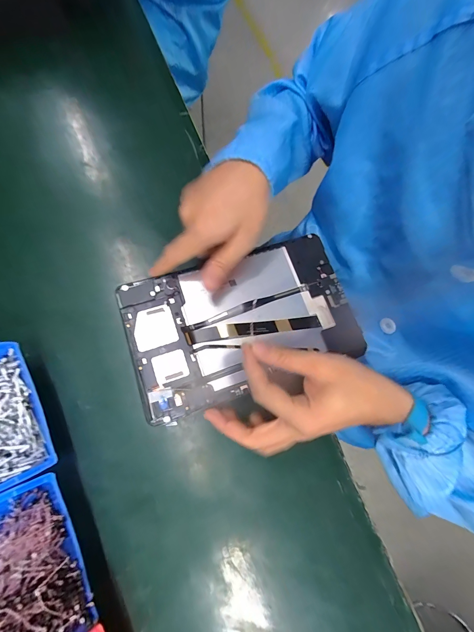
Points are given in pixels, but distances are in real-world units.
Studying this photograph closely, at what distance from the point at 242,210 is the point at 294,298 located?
0.375 ft

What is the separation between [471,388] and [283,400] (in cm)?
17.1

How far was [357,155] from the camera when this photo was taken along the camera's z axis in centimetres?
29.8

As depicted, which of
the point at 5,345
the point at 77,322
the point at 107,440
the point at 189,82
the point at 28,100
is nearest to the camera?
the point at 5,345

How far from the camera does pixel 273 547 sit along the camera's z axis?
0.965 feet

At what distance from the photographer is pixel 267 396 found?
255mm

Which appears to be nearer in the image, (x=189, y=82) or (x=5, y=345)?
(x=5, y=345)

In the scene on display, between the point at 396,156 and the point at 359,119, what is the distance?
0.06 meters

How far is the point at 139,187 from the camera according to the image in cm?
41.5

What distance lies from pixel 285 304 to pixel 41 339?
274mm

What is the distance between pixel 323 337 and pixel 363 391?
9.0 cm

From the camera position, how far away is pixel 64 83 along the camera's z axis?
1.429 feet

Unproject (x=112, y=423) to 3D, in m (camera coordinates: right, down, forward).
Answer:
(-0.129, 0.111, 0.312)

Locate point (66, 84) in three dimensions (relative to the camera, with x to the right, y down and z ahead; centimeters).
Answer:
(-24.7, -33.5, 43.6)

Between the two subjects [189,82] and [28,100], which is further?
[189,82]

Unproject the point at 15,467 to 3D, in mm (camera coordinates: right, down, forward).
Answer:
(-205, 140, 278)

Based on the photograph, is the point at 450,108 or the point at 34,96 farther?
the point at 34,96

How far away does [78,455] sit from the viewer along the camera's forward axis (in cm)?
30.5

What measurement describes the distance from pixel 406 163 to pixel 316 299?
15.1 cm

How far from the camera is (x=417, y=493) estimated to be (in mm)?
279

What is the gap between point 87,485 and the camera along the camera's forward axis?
0.30m

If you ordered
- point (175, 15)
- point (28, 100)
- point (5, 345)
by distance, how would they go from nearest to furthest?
1. point (5, 345)
2. point (28, 100)
3. point (175, 15)

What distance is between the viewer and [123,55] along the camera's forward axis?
1.509 ft
